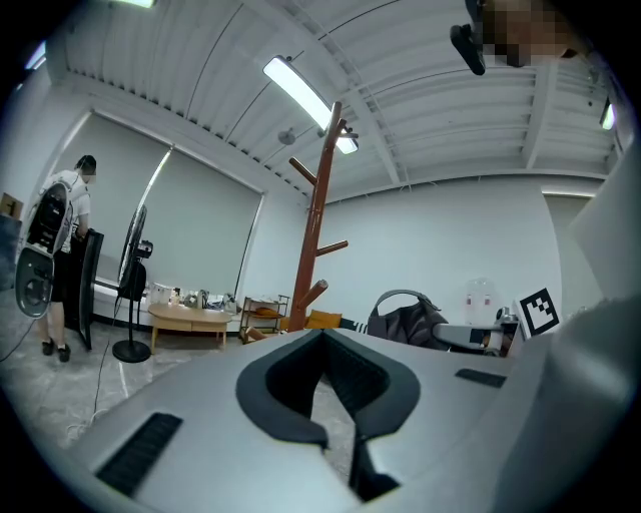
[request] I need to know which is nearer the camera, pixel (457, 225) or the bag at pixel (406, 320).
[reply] the bag at pixel (406, 320)
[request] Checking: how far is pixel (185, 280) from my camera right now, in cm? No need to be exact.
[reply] 173 cm
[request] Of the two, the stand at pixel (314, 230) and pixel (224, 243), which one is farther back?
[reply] pixel (224, 243)
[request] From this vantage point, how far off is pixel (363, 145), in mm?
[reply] 1674 mm
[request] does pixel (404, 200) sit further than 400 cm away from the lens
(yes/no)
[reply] no
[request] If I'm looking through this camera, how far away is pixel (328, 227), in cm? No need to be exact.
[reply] 280 cm
